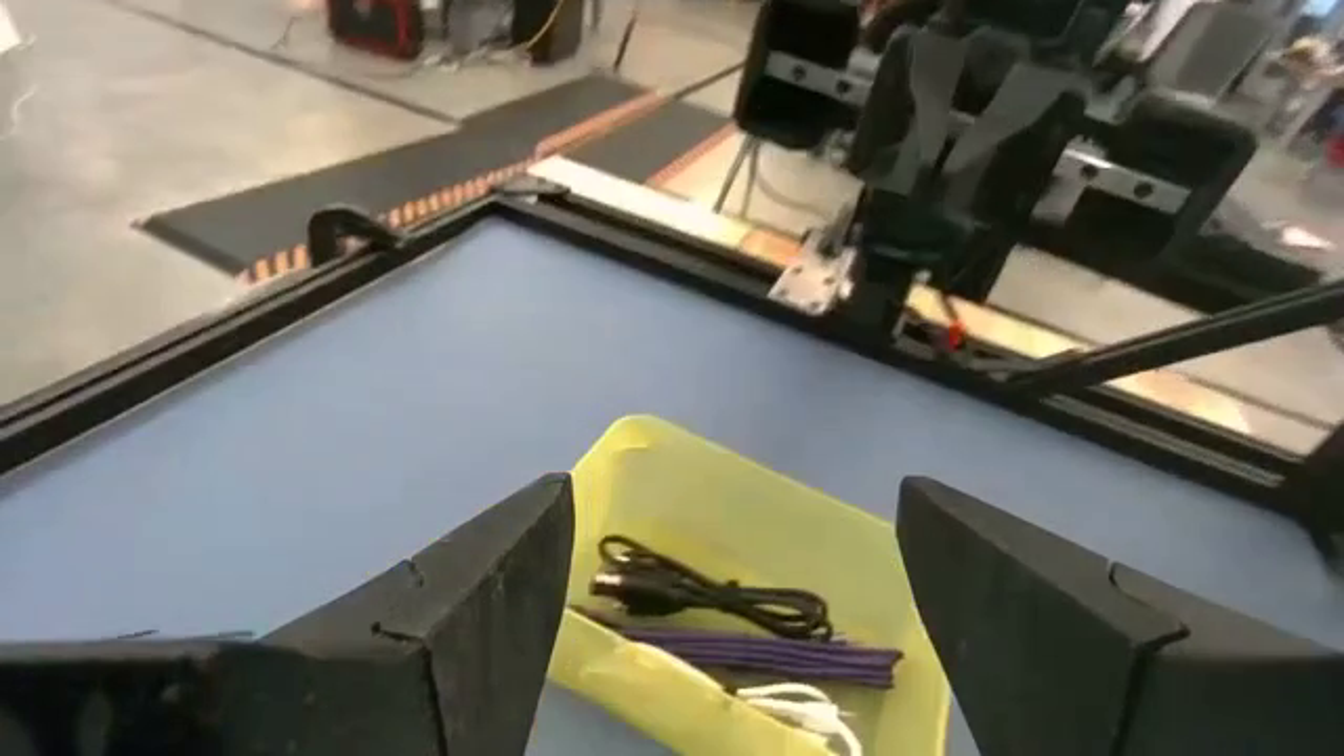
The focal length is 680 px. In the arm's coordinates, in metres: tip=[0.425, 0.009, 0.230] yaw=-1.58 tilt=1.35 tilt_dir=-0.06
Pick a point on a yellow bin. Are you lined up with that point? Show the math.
Yellow bin: at (668, 492)
Spot straight below the gripper: below the image
Error right in the image ≈ 0.027 m
Error up in the image ≈ 0.208 m
Image right, in the arm's axes = (cos(yaw), sin(yaw)) = (cos(-1.58), sin(-1.58)) = (-0.009, -1.000)
Image up, in the arm's axes = (-sin(yaw), cos(yaw)) = (1.000, -0.009)
Move = error right · image right + error up · image up = 0.027 · (-0.009, -1.000) + 0.208 · (1.000, -0.009) = (0.208, -0.029) m
Target = tip + move = (0.425, 0.009) + (0.208, -0.029) = (0.633, -0.020) m
Length of the move = √(0.208² + (-0.029)²) = 0.210 m
Lined up (within 0.02 m)? 0.210 ≥ 0.02, so no
